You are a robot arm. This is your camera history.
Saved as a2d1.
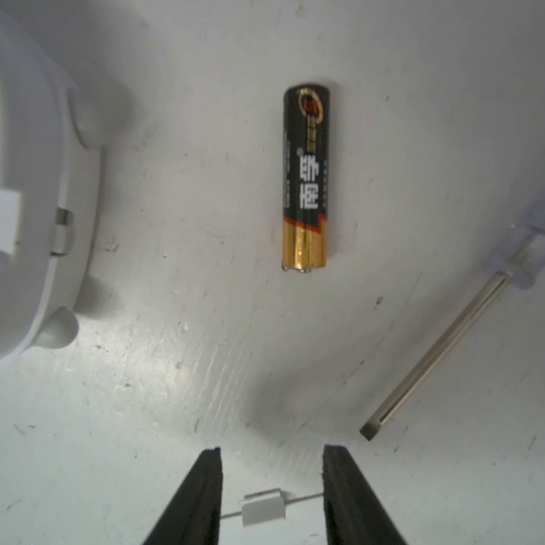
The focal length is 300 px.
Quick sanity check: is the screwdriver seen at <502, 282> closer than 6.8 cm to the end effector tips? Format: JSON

{"value": false}

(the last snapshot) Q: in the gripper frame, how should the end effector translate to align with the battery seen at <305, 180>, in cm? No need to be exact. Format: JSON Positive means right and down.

{"right_cm": 1, "down_cm": -7}

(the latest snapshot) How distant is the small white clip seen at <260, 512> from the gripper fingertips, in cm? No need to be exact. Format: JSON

{"value_cm": 4}

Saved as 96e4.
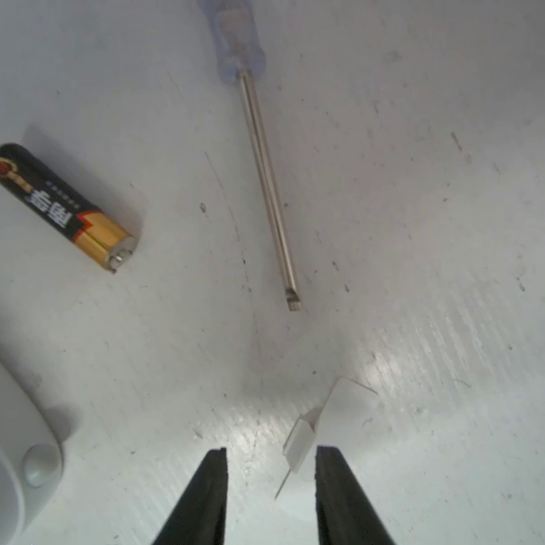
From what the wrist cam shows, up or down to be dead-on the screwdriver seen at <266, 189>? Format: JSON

{"value": "up"}

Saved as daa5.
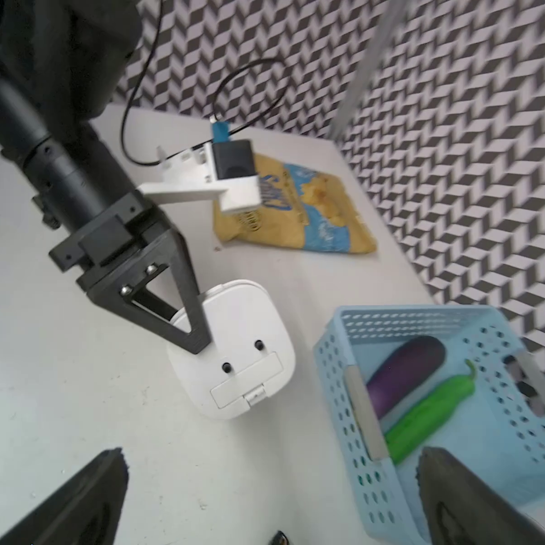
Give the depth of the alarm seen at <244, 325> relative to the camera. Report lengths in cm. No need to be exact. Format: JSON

{"value_cm": 20}

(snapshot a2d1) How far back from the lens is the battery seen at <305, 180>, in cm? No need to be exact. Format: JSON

{"value_cm": 9}

